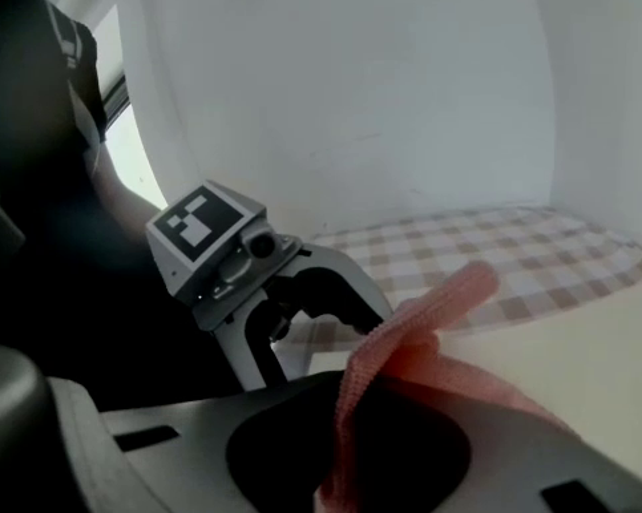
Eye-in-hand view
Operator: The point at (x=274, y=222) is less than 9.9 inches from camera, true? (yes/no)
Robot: No
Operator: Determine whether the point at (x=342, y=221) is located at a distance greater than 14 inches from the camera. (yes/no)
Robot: Yes
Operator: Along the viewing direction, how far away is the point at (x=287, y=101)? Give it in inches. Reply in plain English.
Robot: Depth: 16.2 inches.
